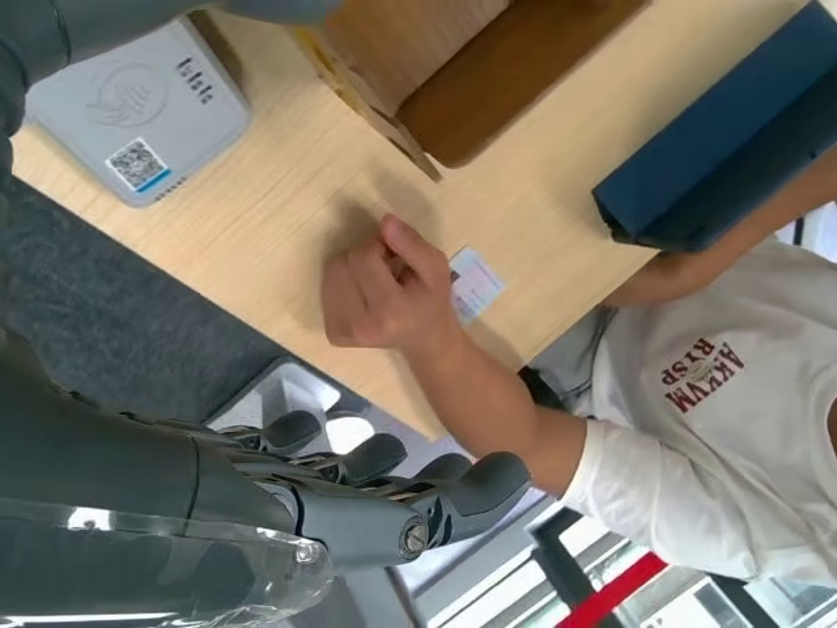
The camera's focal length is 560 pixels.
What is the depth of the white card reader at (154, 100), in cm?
28.0
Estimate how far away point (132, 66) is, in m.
0.266
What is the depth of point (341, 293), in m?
0.422
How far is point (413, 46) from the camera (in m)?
0.272
